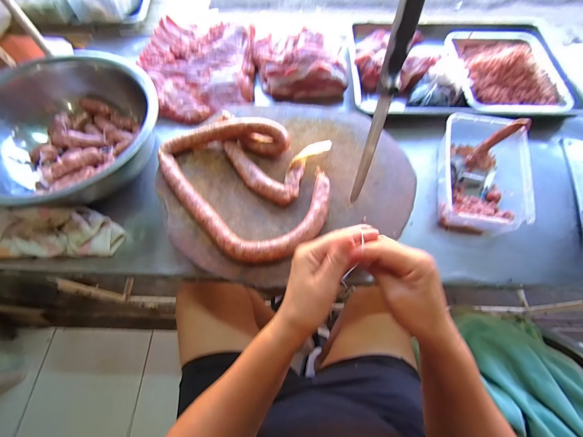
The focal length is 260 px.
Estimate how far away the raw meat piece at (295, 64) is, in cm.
69.8
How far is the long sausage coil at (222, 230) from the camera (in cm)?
45.9
